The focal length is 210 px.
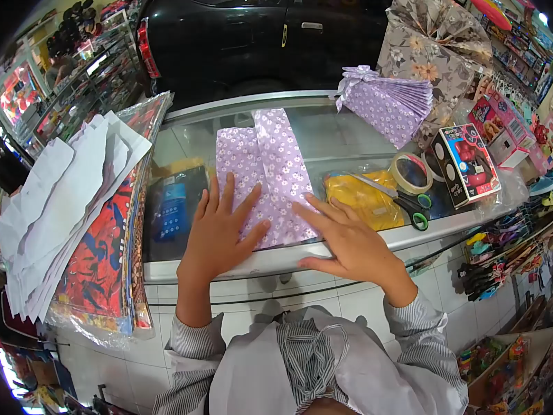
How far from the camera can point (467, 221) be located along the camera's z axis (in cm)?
28.8

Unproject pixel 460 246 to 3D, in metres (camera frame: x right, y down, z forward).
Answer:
(1.613, 0.332, 1.314)

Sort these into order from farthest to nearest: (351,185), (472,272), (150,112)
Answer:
(472,272) > (351,185) > (150,112)

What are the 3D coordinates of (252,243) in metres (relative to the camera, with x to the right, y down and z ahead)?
(-0.031, 0.046, 0.273)

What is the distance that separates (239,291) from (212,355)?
3.266ft

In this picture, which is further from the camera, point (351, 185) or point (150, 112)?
point (351, 185)

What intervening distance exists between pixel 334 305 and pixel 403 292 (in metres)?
1.09

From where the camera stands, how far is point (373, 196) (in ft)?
1.62

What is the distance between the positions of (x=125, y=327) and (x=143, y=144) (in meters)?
0.32

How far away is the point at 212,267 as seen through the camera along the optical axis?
246 mm

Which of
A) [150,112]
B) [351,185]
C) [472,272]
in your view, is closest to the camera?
[150,112]

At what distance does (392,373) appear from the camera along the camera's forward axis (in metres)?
0.17

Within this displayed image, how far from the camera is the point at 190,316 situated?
0.24 metres

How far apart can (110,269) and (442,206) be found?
73.3cm

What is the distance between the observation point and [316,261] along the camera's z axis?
25.7 cm

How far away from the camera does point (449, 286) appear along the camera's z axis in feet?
3.83

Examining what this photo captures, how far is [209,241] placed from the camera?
25.5 centimetres

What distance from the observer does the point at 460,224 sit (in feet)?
0.94

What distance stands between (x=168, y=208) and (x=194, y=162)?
0.539 feet

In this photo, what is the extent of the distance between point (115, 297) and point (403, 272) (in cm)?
41.5

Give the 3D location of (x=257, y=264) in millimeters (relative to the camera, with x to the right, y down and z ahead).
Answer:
(-26, 76, 276)
